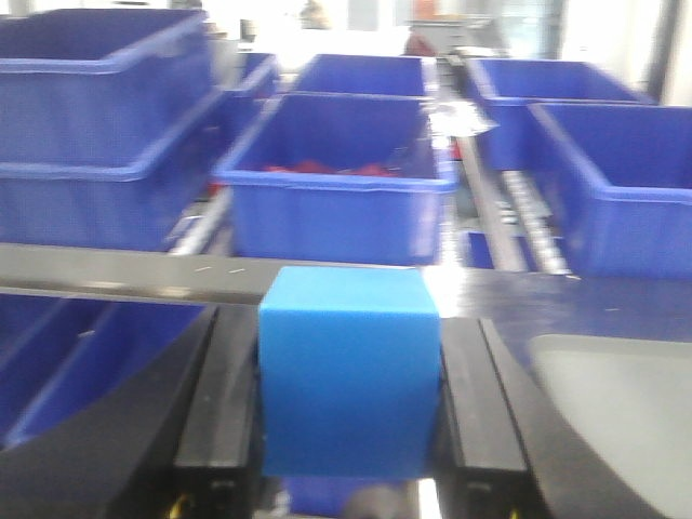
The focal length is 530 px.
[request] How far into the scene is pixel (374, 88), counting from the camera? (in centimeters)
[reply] around 157.3 cm
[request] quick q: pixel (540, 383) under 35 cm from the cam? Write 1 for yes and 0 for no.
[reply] 0
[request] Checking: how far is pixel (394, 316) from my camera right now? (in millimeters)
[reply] around 96 mm
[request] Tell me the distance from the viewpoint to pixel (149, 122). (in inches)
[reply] around 35.5 in
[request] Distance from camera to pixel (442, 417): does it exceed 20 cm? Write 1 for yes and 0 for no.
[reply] 0
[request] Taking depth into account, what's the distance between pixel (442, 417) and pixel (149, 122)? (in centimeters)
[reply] around 89.7 cm
